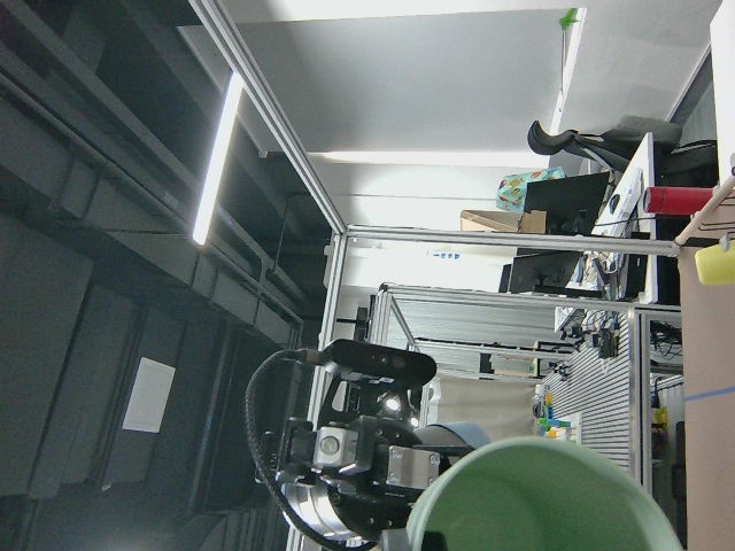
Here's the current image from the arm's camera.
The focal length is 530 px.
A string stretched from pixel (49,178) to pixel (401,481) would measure 2.82 m.
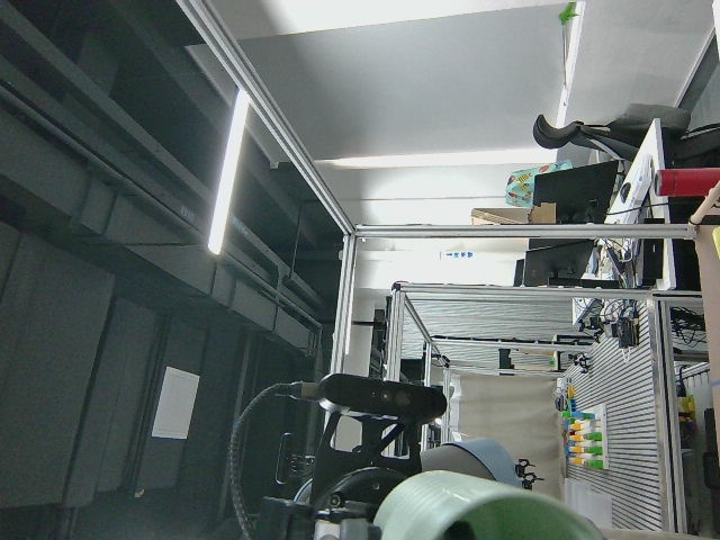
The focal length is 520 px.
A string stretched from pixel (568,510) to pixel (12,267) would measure 3.06 m.
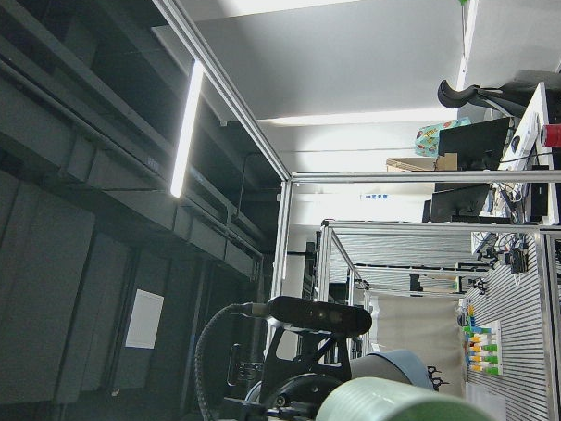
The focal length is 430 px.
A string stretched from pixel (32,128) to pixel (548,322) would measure 2.77 m.
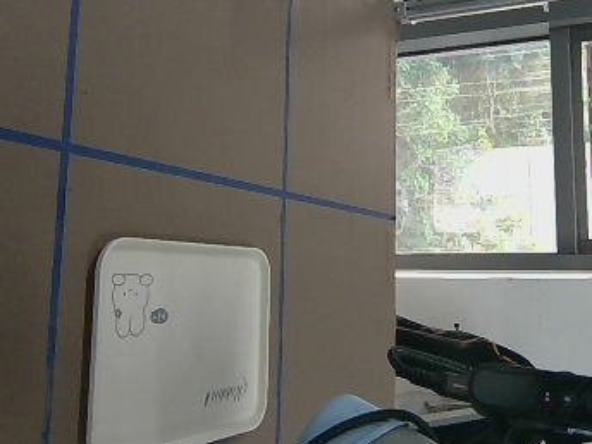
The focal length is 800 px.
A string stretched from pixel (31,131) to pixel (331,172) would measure 0.56 m.
